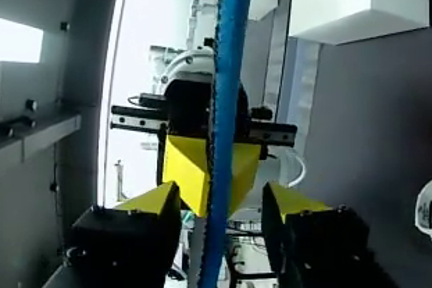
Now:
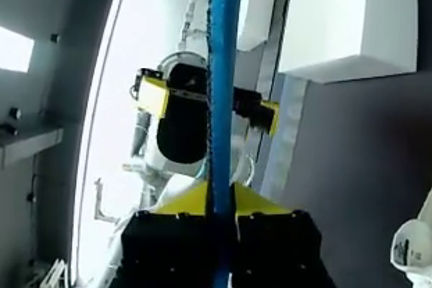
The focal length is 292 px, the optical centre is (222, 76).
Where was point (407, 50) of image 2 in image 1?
[419, 4]
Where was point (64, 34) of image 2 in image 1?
[73, 21]
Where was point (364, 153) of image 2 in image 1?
[382, 114]
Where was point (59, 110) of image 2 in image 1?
[75, 97]
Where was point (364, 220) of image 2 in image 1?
[386, 183]
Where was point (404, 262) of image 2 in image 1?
[429, 225]
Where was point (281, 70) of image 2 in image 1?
[292, 33]
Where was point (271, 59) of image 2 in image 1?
[282, 26]
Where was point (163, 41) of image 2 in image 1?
[172, 18]
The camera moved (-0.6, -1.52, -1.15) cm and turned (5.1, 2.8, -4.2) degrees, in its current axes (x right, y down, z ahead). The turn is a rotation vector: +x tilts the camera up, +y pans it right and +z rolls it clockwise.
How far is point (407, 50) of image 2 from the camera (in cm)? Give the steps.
In image 1: (419, 4)
Lens distortion: too large to triangulate
Estimated depth ≈ 44.5 cm
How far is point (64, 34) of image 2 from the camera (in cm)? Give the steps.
In image 1: (73, 21)
Lens distortion: too large to triangulate
Estimated depth ≈ 447.9 cm
